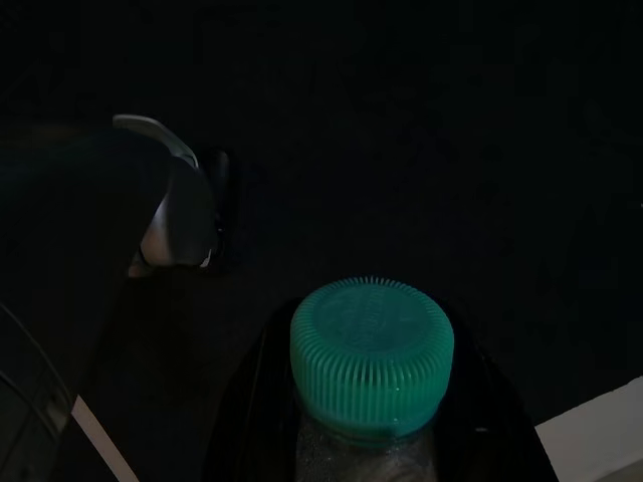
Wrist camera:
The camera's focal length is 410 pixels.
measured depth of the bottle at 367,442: 2.5 inches
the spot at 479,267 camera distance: 23.6 inches
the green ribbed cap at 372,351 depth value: 2.5 inches
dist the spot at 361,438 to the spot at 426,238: 21.7 inches
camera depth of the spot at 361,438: 2.5 inches
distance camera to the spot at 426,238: 23.4 inches
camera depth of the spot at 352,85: 22.0 inches
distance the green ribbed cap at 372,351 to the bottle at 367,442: 0.6 inches
